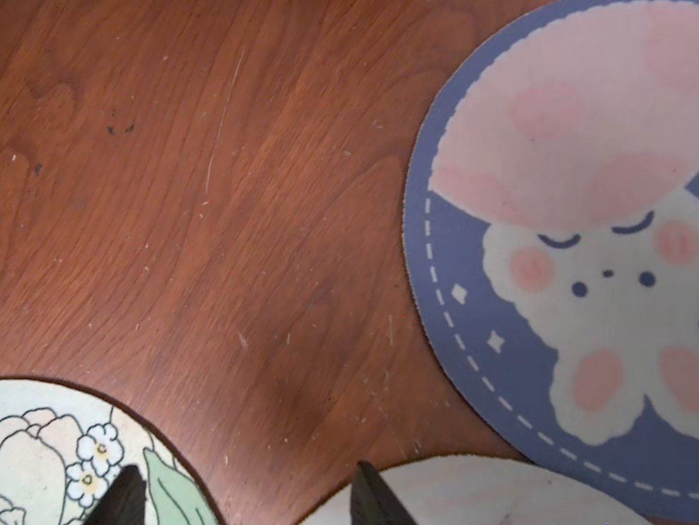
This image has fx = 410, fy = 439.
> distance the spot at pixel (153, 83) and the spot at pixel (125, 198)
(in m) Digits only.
0.046
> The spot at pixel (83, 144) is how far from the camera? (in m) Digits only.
0.144
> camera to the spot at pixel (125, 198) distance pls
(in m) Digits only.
0.144
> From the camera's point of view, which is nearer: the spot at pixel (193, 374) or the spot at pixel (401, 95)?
spot at pixel (193, 374)
